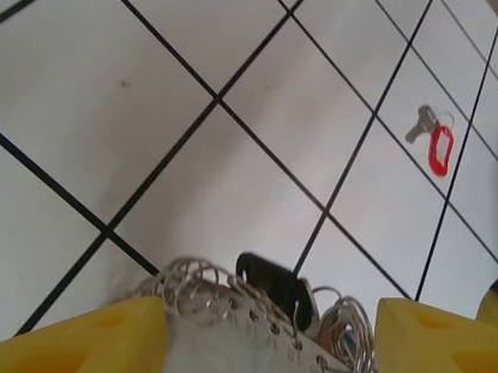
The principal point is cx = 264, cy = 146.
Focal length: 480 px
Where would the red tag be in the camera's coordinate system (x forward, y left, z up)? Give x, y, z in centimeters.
(40.9, -15.3, 0.2)
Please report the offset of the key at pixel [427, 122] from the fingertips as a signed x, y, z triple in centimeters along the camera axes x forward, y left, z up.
(31.2, -13.9, 5.4)
